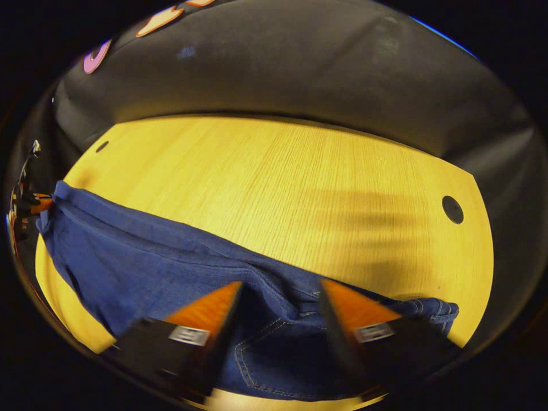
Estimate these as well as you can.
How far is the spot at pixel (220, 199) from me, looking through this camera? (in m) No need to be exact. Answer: 0.21
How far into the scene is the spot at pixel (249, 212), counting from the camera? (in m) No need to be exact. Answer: 0.20
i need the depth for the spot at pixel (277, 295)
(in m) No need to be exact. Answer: 0.14
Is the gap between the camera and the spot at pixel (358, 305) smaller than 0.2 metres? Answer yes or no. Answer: yes
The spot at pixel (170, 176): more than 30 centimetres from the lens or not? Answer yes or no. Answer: no
